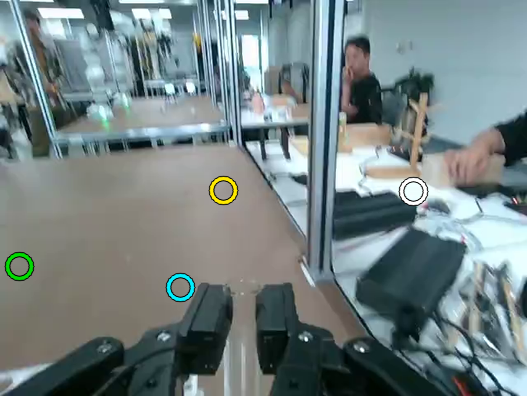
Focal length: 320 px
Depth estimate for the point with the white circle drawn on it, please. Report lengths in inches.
~42.5 inches
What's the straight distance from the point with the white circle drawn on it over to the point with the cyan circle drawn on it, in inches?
~32.8 inches
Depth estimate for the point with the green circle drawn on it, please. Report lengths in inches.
~28.1 inches
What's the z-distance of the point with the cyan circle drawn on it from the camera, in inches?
~24.8 inches
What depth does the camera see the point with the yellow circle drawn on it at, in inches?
~43.8 inches
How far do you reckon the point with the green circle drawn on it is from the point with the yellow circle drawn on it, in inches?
~23.7 inches
